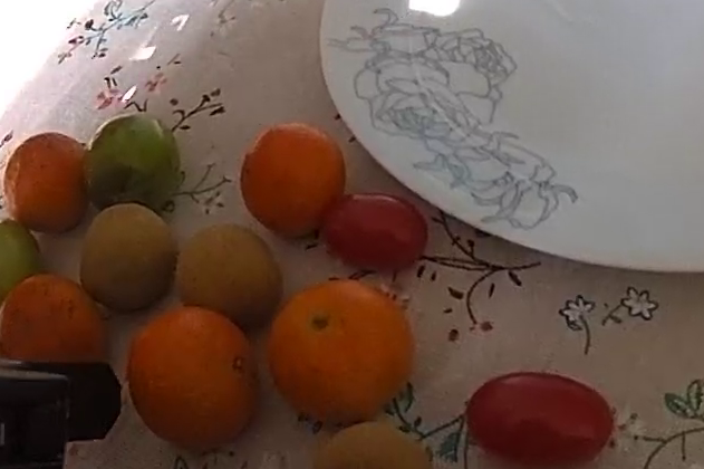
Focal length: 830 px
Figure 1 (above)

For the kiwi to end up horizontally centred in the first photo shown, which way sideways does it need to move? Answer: right
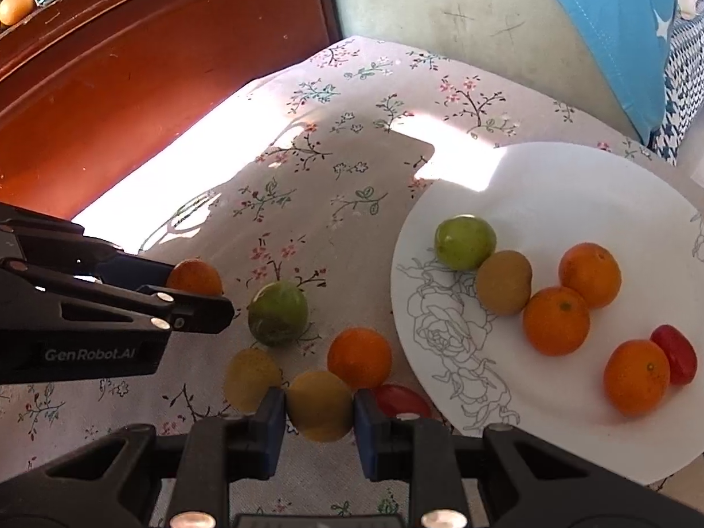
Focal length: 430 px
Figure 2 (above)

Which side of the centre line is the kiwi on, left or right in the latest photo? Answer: right
